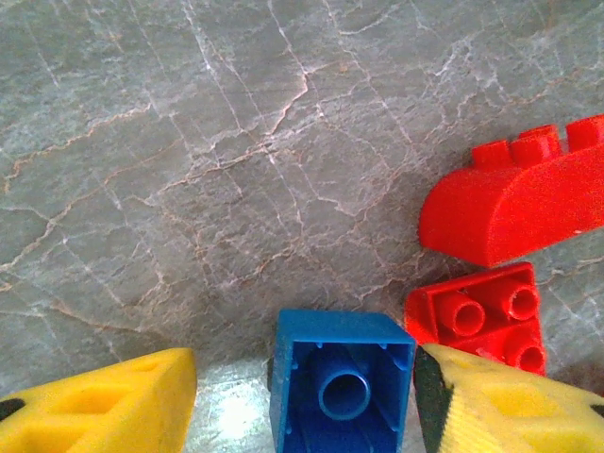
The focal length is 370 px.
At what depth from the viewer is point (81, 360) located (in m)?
0.100

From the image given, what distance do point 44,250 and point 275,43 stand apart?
8.1 centimetres

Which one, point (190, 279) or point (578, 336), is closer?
point (190, 279)

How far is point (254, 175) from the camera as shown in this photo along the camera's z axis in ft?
0.334

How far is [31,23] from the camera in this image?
0.291 feet

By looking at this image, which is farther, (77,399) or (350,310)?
(350,310)

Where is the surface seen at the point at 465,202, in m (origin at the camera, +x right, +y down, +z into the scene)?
(0.041, -0.006, 0.091)

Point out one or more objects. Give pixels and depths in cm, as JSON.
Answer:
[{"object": "blue lego", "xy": [342, 385], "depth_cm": 9.7}]

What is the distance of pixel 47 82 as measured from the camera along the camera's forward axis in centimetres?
9.1

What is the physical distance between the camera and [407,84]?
10.6cm

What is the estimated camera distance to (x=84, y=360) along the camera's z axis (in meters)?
0.100

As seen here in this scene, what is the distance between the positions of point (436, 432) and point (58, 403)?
0.075 meters

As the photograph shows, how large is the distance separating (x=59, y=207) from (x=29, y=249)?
13mm

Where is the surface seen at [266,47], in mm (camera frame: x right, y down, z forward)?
(-8, -48, 98)

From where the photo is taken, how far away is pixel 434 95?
10.8 cm

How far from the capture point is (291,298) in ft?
0.353
